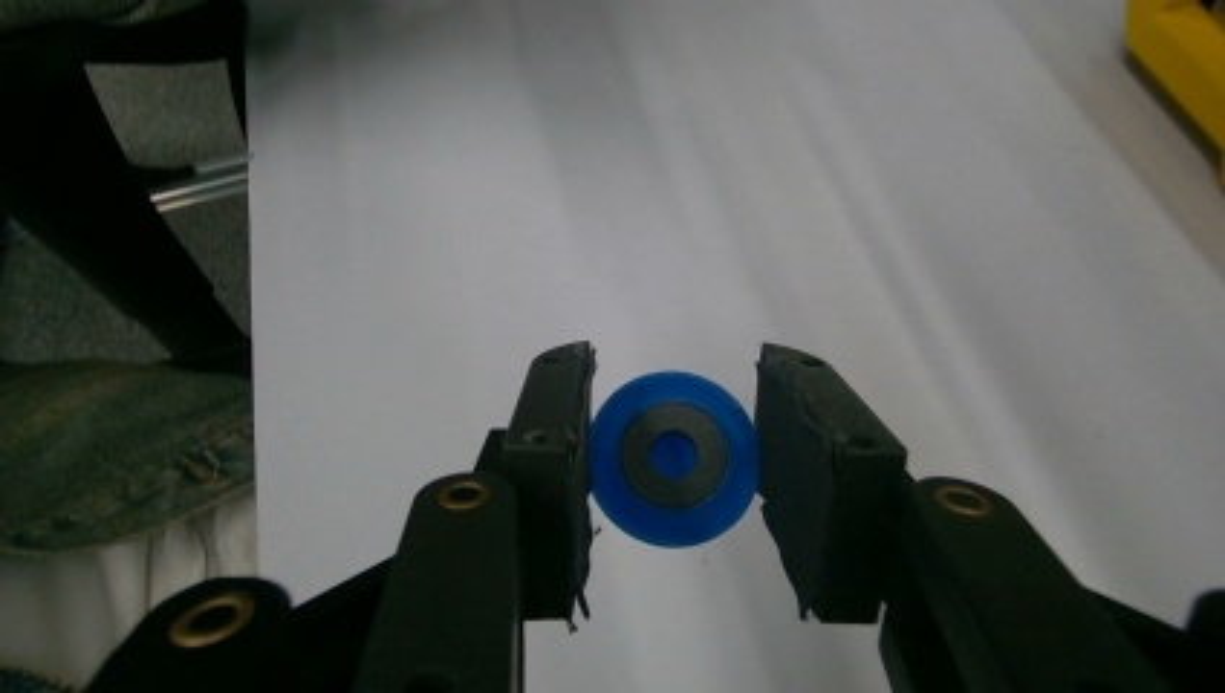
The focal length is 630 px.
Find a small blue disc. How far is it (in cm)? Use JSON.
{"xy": [671, 460], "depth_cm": 8.5}
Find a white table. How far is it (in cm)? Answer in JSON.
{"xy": [579, 174], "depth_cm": 24.7}
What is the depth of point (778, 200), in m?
0.234
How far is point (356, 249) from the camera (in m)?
0.240
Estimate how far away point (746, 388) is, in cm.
20.3
